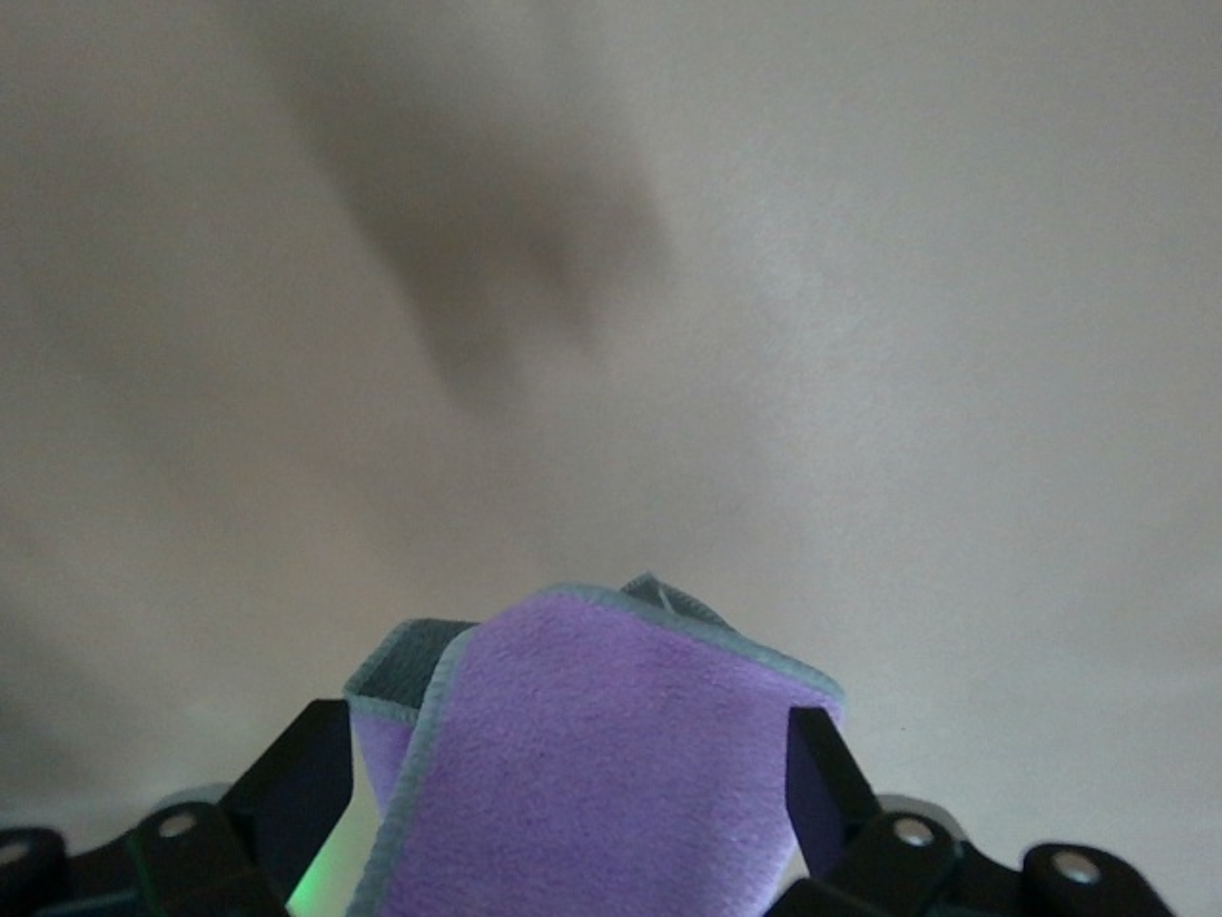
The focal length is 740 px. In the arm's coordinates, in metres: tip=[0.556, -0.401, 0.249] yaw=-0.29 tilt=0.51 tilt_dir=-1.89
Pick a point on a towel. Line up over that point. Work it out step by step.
Towel: at (592, 763)
Spot straight below the gripper: (578, 626)
Gap right in the picture ≈ 0.003 m
Gap up in the picture ≈ -0.022 m
Picture right, in the arm's axes = (cos(yaw), sin(yaw)) = (cos(-0.29), sin(-0.29)) = (0.958, -0.286)
Picture up, in the arm's axes = (-sin(yaw), cos(yaw)) = (0.286, 0.958)
Move = gap right · picture right + gap up · picture up = 0.003 · (0.958, -0.286) + (-0.022) · (0.286, 0.958) = (-0.003, -0.022) m
Target = tip + move = (0.556, -0.401) + (-0.003, -0.022) = (0.553, -0.423) m
Distance to move = √((-0.003)² + (-0.022)²) = 0.022 m
Lined up before the move (within 0.02 m)? 0.022 ≥ 0.02, so no
